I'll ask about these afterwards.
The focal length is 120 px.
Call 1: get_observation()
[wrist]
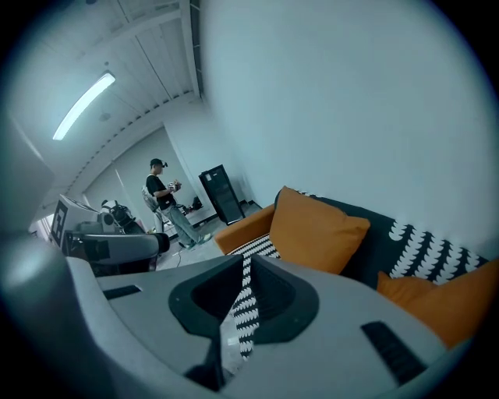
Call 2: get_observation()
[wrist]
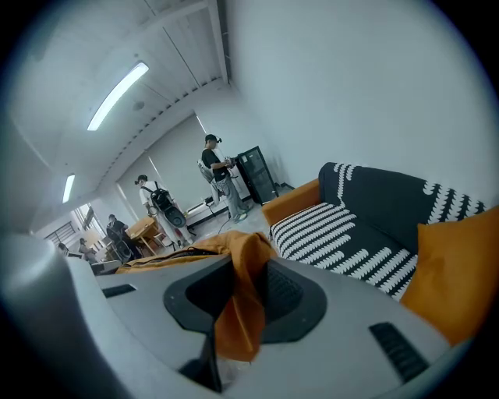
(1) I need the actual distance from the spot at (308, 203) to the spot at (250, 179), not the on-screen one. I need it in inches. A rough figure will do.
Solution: 49 inches.
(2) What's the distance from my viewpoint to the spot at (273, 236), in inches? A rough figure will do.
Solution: 38 inches.
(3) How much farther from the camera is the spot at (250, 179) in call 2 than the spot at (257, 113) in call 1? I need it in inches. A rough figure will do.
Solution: 51 inches.
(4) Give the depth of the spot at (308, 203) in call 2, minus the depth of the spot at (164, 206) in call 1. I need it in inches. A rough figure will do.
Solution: -28 inches.
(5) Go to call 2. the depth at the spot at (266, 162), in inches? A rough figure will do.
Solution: 101 inches.
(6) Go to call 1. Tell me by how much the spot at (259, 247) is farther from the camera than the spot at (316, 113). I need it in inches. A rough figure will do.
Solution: 17 inches.
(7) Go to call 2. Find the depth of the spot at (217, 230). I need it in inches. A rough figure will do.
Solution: 89 inches.
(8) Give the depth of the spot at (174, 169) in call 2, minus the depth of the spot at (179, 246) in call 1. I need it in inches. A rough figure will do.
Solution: 24 inches.
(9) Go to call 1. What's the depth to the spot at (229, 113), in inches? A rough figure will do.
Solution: 50 inches.
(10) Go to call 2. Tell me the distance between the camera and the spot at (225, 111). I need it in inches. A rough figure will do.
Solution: 88 inches.
